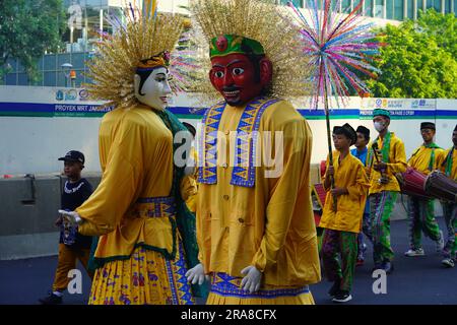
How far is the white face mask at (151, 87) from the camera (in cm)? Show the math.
Edge pixels: (158, 67), (158, 110)
True size: about 31.9 cm
Size in pixels = 110 - 67 = 43 px
Focal length: about 870 px
Depth = focal length * true size / size in pixels = 870 * 31.9 / 43 = 645.4 cm
